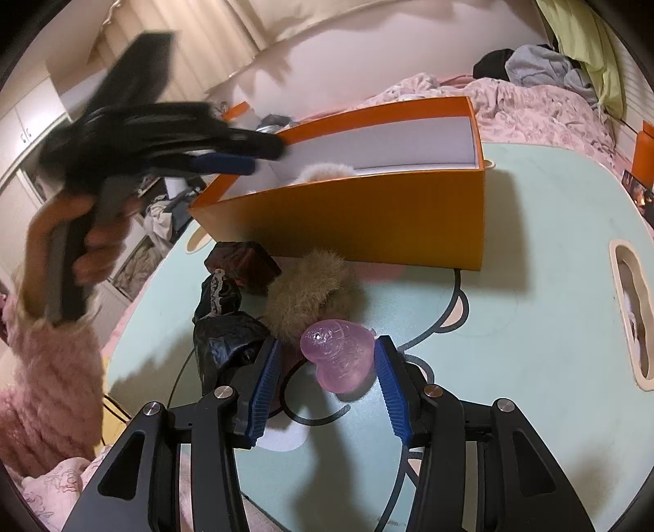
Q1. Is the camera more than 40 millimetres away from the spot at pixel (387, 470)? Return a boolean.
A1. true

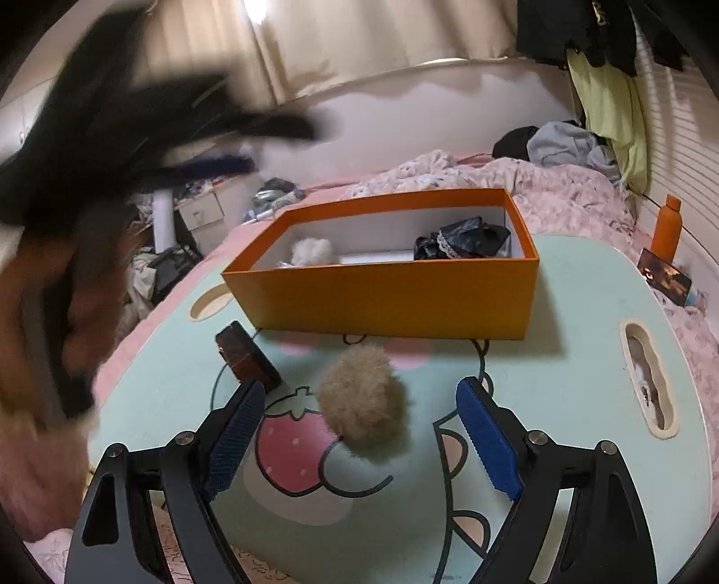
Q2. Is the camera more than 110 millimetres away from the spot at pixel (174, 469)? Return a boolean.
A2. false

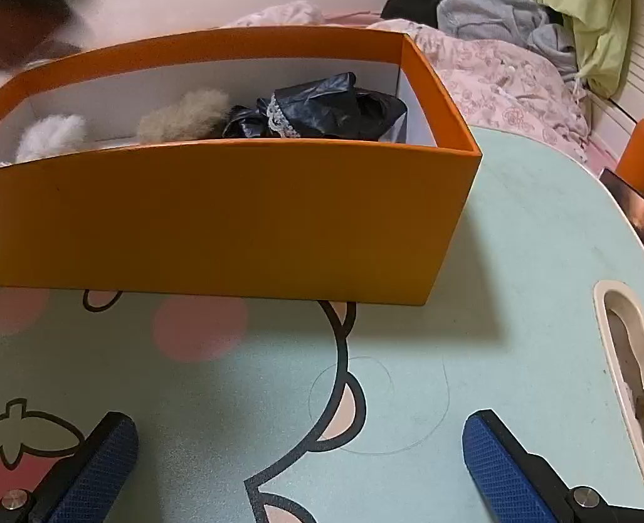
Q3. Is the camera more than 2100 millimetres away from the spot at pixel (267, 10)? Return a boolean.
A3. false

